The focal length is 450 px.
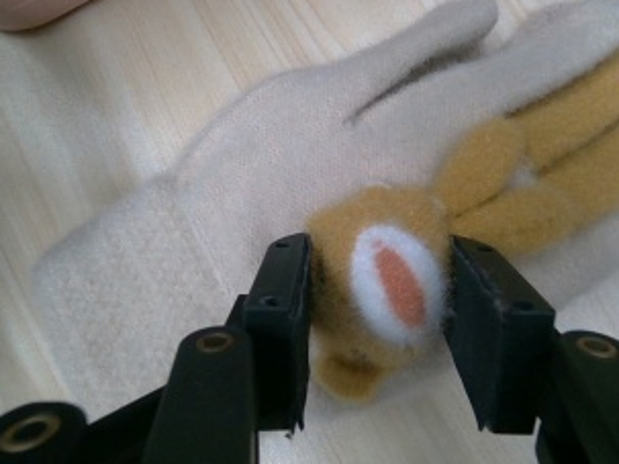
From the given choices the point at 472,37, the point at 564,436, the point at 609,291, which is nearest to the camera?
the point at 564,436

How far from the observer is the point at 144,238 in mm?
102

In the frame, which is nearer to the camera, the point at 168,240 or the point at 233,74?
the point at 168,240

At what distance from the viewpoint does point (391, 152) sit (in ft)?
0.316

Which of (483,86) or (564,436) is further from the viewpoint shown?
(483,86)

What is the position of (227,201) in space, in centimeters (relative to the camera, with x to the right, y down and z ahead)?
(-1.8, -0.7, 10.0)

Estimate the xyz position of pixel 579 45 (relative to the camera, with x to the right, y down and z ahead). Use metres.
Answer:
(0.062, -0.043, 0.099)

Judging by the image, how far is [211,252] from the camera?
0.100 meters

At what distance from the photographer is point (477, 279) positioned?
76 millimetres

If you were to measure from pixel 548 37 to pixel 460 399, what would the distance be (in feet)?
0.356

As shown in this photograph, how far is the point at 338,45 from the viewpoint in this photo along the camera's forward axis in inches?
6.44

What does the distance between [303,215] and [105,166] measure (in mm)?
104

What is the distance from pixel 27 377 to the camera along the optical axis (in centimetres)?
15.8

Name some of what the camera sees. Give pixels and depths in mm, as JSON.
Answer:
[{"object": "cream woolly glove", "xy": [260, 166], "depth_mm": 98}]

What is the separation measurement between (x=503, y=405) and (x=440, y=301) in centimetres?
2.0

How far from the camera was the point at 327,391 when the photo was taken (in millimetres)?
88

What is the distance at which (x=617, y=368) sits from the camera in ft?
0.191

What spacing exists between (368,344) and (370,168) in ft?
0.123
